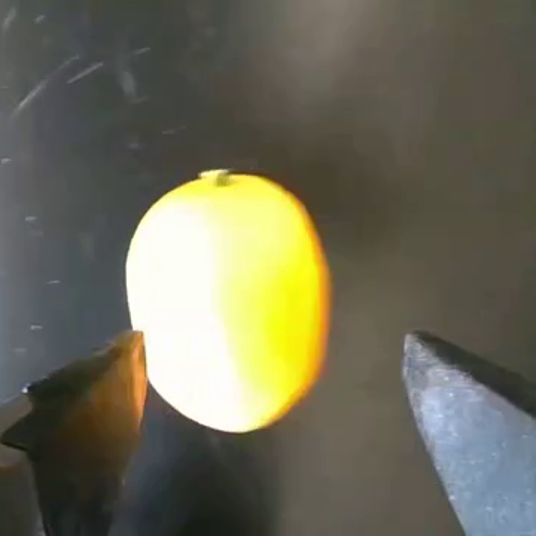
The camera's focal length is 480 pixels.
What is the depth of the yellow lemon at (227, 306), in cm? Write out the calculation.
Actual span ≈ 6.6 cm
Edges: (227, 174), (227, 431)
Apparent span = 431 - 174 = 257 px
Depth = focal length · actual span / apparent span = 480 · 6.6 / 257 = 12.3 cm
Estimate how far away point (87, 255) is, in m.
0.17
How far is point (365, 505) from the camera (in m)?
0.20
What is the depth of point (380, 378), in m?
0.18
